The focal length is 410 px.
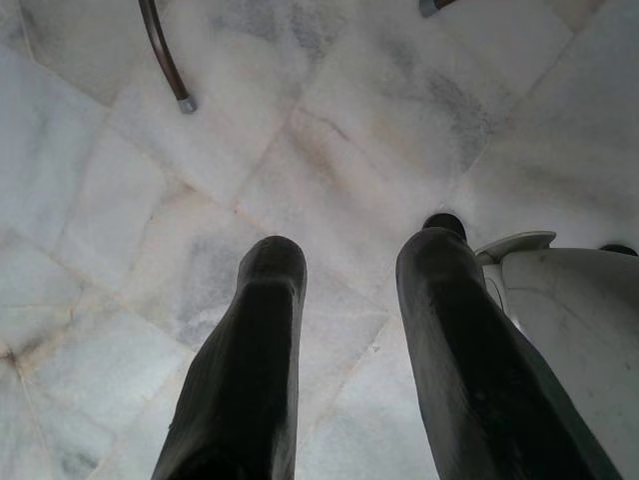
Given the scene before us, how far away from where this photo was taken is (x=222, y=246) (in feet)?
2.153

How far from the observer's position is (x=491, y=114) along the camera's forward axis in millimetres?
583

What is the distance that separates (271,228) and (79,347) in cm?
40.8

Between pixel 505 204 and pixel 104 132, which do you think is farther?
pixel 104 132

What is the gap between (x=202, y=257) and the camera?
663 mm

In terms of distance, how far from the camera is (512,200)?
0.587 metres

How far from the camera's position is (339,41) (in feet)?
1.987

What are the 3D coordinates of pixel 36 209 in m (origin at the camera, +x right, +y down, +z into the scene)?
(-0.492, -0.047, 0.701)

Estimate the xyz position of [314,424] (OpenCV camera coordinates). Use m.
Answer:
(-0.016, 0.302, 0.661)

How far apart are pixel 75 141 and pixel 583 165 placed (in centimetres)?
78.2

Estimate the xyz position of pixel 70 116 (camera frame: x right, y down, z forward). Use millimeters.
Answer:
(-418, -198, 676)

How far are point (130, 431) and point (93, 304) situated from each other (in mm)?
231

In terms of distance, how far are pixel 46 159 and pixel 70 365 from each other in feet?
1.174

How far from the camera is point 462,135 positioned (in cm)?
59.0

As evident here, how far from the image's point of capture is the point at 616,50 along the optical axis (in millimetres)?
556

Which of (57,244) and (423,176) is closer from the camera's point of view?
(423,176)

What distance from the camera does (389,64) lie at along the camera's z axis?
1.960ft

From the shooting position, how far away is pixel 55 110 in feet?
2.228

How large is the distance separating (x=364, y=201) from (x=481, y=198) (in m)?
0.168

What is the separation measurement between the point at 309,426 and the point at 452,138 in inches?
19.63

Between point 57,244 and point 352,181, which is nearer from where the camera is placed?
point 352,181
